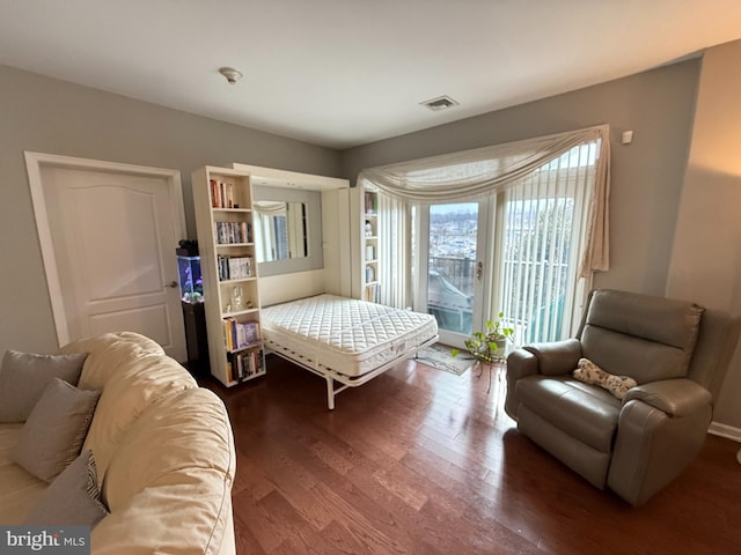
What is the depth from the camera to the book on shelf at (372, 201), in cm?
392.4
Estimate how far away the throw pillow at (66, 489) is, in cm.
85.7
